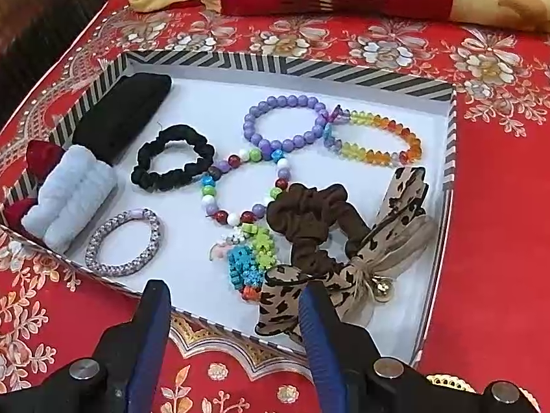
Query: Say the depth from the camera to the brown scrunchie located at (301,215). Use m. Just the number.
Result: 0.260
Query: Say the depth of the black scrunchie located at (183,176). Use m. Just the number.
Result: 0.311
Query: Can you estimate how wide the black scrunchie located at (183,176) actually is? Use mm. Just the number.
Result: 65
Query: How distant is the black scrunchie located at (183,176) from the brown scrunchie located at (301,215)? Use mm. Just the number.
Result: 101
